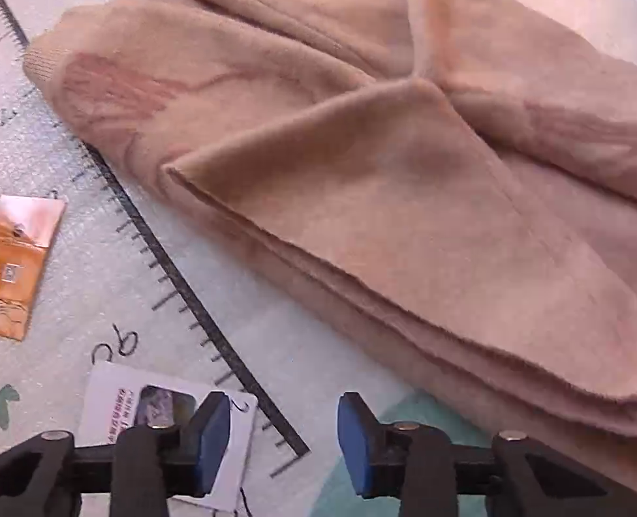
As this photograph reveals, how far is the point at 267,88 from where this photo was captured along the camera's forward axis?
0.811ft

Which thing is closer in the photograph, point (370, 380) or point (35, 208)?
point (370, 380)

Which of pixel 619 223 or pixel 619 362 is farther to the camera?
pixel 619 223

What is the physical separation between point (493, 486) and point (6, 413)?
0.25 meters

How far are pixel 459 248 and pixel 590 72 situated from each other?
145mm

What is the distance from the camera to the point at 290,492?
0.20 metres

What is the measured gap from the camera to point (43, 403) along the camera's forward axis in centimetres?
21.7

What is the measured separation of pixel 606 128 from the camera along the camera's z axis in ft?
0.74

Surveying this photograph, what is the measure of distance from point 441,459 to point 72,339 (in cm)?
21.0

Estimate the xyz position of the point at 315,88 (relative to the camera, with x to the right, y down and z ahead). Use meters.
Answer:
(-0.001, -0.089, 0.244)

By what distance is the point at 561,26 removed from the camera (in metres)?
0.25

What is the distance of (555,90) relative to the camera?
23.4cm

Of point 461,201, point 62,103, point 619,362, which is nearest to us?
point 619,362

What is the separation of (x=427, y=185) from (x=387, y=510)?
14.8 cm

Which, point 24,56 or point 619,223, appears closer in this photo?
point 619,223

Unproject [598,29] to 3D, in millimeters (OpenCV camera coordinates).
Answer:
(212, -175, 292)

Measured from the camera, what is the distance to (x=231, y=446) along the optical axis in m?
0.21

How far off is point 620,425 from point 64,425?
0.26 metres

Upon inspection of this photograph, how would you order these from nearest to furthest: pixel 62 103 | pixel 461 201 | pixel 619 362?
pixel 619 362, pixel 461 201, pixel 62 103

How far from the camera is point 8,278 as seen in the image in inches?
9.51

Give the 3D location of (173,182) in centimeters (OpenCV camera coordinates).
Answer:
(-7.0, -3.8, 22.6)

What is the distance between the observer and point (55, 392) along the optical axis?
0.22m

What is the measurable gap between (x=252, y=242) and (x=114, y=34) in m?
0.18
